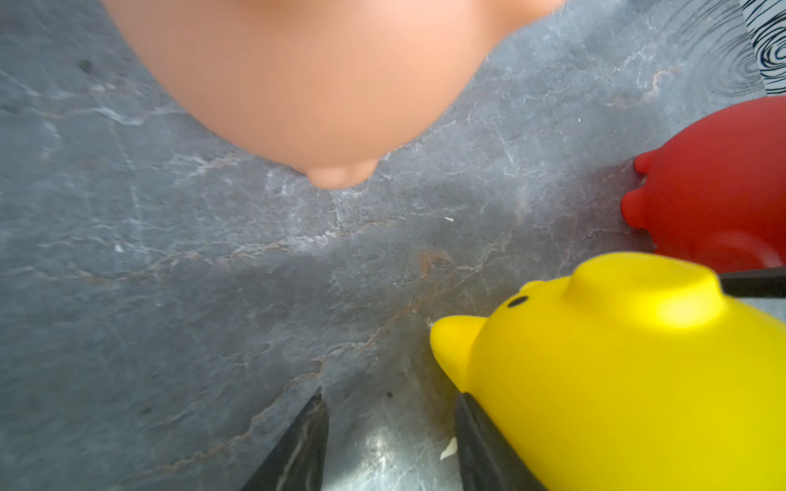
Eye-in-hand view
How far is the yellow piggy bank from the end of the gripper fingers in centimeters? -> About 6.7 cm.
